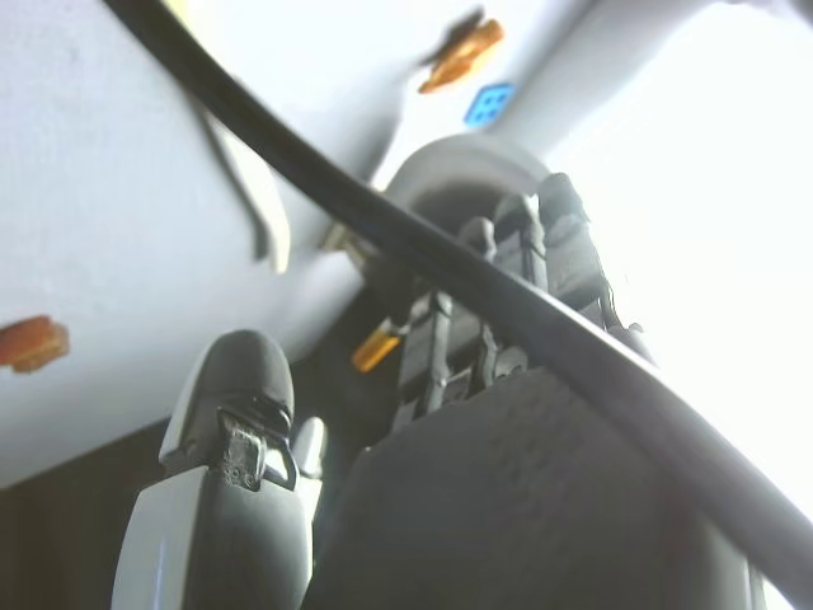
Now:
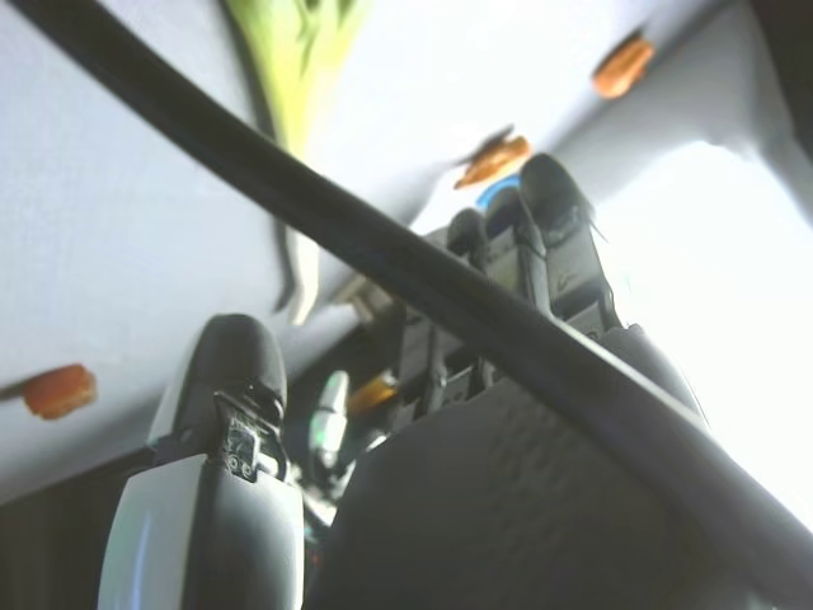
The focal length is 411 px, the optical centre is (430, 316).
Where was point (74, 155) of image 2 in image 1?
out of view
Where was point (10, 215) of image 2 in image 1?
out of view
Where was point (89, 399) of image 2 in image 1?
[61, 351]
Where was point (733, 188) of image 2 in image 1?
[768, 62]
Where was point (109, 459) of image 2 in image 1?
[139, 428]
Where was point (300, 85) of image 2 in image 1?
out of view
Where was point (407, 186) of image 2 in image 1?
[363, 93]
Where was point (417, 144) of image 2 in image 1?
[355, 29]
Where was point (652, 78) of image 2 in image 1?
out of view
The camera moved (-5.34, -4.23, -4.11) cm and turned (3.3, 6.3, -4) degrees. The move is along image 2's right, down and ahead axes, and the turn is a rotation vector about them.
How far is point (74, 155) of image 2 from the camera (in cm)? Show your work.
Match in image 1: out of view, so can't triangulate
Depth by eye ≈ 16.6 cm
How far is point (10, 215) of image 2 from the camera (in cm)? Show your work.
Match in image 1: out of view, so can't triangulate
Depth by eye ≈ 17.3 cm
